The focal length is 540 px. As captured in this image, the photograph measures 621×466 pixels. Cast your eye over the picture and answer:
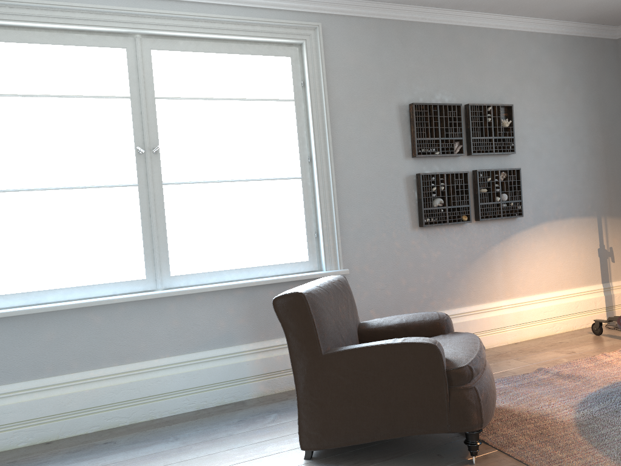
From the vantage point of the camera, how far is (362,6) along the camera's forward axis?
4.02 metres

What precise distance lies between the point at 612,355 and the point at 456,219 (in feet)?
4.69

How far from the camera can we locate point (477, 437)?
2329 mm

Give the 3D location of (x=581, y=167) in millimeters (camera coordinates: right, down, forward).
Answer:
(2471, -563, 4907)

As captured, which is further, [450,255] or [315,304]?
[450,255]

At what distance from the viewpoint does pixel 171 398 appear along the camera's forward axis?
11.0 feet

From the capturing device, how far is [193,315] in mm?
3476

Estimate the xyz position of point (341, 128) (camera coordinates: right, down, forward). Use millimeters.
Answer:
(230, -744, 3955)

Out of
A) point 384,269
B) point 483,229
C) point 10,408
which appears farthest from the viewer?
point 483,229

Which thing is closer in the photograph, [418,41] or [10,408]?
[10,408]

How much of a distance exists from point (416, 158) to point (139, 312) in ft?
7.67

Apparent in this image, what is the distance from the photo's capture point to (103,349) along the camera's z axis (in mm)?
3254

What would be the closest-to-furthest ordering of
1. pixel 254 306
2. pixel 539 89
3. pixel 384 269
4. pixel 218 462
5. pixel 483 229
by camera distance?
pixel 218 462 < pixel 254 306 < pixel 384 269 < pixel 483 229 < pixel 539 89

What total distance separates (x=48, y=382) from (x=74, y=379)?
0.46 ft

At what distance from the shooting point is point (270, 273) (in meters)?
3.73

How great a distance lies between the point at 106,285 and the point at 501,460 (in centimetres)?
240

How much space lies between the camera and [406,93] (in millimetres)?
4195

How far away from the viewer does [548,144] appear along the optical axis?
4762 mm

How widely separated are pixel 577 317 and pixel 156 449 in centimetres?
374

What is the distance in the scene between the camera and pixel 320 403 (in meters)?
2.45

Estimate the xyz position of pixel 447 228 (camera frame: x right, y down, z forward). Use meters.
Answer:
(1.10, -0.01, 4.30)

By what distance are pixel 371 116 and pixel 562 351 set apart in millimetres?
2284

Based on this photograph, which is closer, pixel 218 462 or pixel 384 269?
pixel 218 462
